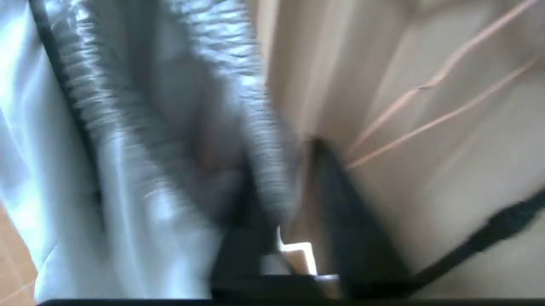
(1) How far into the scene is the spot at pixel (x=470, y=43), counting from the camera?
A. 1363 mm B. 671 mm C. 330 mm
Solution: C
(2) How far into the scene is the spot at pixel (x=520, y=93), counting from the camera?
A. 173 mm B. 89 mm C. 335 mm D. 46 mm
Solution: C
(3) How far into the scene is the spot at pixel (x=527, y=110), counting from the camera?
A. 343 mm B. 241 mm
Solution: A
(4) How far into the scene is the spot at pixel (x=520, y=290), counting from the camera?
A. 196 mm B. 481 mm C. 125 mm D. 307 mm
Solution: B
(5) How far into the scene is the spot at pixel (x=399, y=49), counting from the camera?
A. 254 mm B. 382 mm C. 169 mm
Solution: B
